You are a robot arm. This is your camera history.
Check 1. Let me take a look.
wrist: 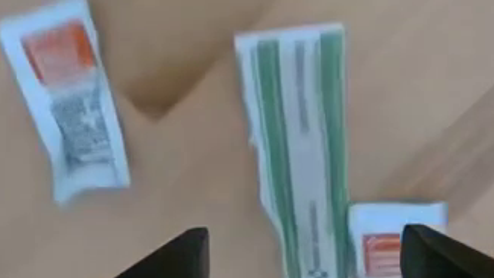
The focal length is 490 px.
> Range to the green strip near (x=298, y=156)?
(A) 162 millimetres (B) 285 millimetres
(A)
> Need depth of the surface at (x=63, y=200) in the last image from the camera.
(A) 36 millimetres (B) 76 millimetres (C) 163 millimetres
(C)
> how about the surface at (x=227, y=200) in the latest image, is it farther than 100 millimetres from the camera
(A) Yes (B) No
(A)
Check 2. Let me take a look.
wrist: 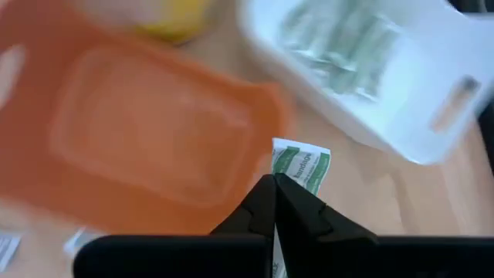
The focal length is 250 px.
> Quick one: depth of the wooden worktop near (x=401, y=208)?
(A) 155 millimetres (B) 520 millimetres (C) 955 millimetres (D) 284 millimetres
(D)
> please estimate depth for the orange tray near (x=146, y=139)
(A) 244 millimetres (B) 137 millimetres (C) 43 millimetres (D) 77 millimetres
(A)
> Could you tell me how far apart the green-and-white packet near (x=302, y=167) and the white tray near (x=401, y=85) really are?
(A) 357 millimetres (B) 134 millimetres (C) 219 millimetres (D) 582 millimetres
(C)
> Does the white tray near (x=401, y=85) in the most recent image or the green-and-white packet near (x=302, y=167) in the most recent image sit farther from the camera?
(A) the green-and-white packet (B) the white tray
(B)
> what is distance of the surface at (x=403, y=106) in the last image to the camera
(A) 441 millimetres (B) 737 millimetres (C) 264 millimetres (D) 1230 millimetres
(C)
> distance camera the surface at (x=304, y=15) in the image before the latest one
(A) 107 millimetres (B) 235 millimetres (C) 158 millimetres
(C)
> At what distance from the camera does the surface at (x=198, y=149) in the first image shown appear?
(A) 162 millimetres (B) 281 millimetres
(A)
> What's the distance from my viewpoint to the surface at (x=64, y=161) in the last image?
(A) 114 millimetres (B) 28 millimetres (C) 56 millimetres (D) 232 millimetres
(D)
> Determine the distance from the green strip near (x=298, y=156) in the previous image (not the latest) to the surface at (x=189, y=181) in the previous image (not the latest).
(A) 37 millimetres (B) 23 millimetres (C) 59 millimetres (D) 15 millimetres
(A)
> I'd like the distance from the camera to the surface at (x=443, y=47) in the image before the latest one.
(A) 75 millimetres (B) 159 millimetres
(B)
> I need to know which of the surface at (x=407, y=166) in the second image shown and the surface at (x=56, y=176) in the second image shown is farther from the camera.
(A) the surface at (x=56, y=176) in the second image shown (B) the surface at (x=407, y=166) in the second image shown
(B)
